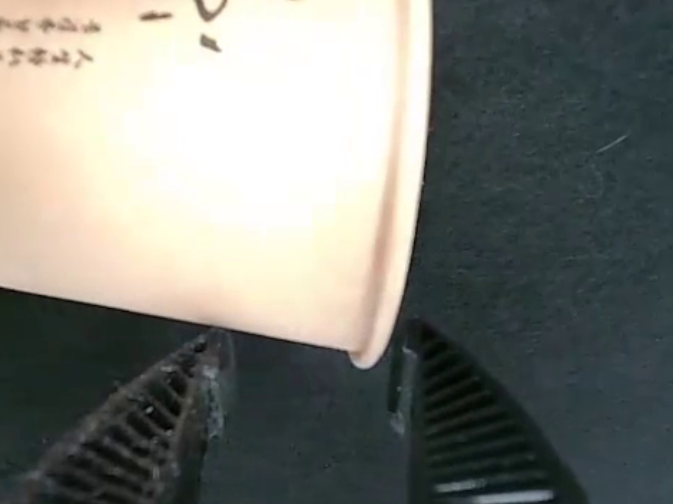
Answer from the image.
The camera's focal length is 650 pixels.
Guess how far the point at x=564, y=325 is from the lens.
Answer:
Seen from the camera, the point at x=564, y=325 lies at a depth of 20.3 cm.
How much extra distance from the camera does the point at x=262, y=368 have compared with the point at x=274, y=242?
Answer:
The front-to-back separation from the point at x=274, y=242 back to the point at x=262, y=368 is 7.8 cm.
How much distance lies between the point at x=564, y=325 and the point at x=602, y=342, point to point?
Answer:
The 3D distance between the point at x=564, y=325 and the point at x=602, y=342 comes to 1.5 cm.
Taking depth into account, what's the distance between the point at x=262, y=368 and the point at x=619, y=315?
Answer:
The point at x=262, y=368 and the point at x=619, y=315 sit about 10.8 cm from each other.
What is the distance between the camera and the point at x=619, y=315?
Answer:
From the lens, the point at x=619, y=315 is about 20.4 cm away.
